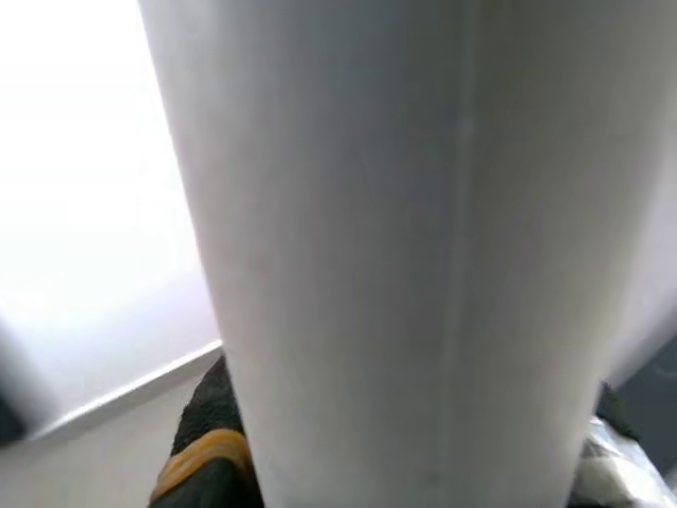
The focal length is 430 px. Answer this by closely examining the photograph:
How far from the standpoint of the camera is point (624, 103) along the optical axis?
0.04 meters

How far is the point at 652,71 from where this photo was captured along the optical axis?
0.04 meters

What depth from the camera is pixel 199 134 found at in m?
0.05

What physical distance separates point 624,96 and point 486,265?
22 millimetres

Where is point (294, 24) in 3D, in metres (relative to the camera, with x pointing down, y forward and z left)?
(-0.020, 0.038, 0.004)

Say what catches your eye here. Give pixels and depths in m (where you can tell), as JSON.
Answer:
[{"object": "leg", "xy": [402, 255], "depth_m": 0.045}, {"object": "orange band", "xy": [200, 455]}]

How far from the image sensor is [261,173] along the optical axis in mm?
46

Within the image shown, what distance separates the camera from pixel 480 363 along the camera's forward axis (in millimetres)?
51

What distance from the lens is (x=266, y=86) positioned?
1.62 inches

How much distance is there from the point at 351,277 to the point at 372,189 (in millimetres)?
10

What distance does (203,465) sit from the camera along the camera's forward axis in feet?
0.20

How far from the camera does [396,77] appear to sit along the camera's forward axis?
39 mm

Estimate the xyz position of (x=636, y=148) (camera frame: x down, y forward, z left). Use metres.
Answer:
(-0.011, 0.047, -0.033)

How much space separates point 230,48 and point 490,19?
0.081ft

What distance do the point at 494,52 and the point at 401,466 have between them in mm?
51
